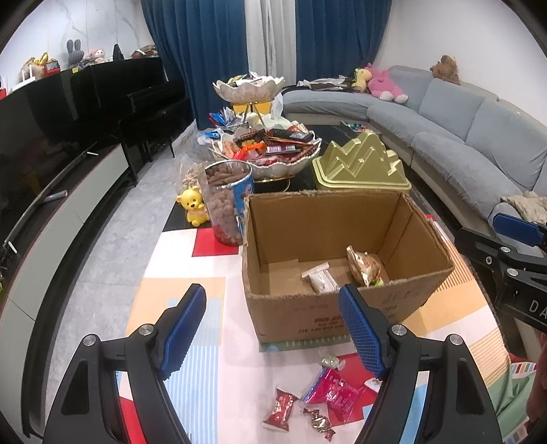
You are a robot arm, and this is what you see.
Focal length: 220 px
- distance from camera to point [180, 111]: 190 cm
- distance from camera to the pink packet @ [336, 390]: 19 cm
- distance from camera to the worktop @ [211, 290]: 35 cm
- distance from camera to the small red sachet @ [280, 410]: 19 cm
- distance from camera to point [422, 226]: 24 cm
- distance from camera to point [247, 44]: 180 cm
